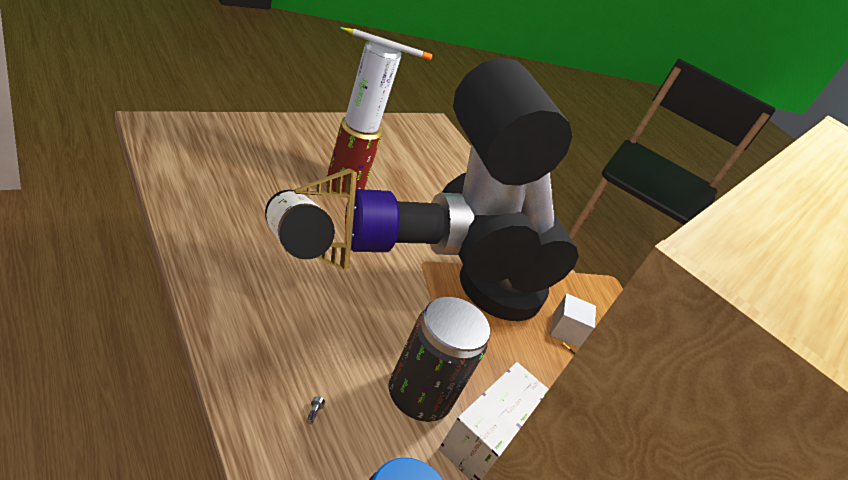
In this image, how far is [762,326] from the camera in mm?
308

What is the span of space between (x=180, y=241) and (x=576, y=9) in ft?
12.88

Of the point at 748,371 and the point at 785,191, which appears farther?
the point at 785,191

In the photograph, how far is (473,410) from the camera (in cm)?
70.6

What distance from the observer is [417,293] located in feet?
3.01

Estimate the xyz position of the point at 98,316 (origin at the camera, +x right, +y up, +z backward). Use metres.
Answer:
(-0.940, -0.221, -1.819)

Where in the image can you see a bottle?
(299, 224)

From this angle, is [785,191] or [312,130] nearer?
[785,191]

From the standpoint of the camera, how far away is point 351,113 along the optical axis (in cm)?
94.3

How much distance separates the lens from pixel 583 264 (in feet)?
9.07

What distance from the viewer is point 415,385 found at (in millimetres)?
717

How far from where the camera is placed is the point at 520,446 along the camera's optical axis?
1.465 feet

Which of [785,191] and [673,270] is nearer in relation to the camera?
[673,270]

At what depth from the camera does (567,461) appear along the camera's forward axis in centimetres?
42.1

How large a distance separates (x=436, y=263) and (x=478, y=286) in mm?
91

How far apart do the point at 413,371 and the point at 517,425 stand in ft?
0.43

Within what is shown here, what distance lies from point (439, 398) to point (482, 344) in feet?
0.29

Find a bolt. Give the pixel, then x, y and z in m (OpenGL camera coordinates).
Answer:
[316,406], at (-0.122, -0.189, -0.714)

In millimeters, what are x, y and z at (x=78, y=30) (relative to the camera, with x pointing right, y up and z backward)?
(-1582, 959, -2884)
